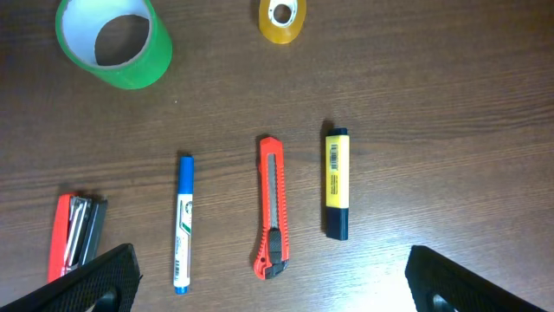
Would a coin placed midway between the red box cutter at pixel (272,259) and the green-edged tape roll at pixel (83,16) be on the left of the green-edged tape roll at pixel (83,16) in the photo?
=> no
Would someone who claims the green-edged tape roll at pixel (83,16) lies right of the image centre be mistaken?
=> yes
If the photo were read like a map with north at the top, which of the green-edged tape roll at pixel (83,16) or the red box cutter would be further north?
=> the green-edged tape roll
